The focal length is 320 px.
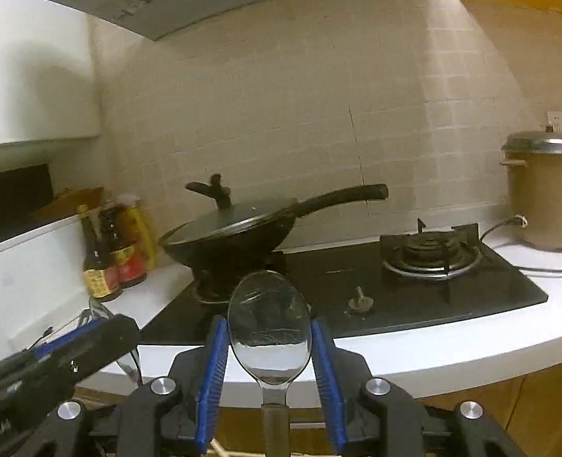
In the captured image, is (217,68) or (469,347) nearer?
(469,347)

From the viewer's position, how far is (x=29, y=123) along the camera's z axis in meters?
0.646

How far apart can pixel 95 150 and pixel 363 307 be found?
1.027 meters

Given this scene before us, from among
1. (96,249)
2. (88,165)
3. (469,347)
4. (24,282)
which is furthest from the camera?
(88,165)

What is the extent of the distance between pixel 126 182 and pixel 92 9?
2.005 ft

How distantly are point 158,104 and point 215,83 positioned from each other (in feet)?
0.684

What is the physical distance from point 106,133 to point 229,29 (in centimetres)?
55.5

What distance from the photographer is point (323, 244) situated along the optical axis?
910 millimetres

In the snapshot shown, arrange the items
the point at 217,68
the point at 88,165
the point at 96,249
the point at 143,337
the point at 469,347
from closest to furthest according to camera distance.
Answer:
the point at 469,347 → the point at 143,337 → the point at 96,249 → the point at 217,68 → the point at 88,165

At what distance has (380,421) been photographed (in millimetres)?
67

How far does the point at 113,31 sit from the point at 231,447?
1.295 metres

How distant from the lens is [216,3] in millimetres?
758

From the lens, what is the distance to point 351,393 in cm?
7.6

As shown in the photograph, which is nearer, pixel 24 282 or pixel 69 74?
pixel 24 282

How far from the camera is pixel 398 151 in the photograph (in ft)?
2.722

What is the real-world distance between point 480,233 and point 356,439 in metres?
0.815

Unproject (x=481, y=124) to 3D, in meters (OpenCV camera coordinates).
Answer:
(0.583, -0.312, 0.757)

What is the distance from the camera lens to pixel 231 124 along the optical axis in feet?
2.945

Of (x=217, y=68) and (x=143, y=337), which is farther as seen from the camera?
(x=217, y=68)

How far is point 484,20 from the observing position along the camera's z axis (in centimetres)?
66.4

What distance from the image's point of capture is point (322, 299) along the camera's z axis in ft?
1.809

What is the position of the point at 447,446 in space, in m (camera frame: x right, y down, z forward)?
(0.045, 0.057, 0.061)

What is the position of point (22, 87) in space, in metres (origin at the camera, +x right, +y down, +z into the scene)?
(-0.727, -0.422, 0.609)
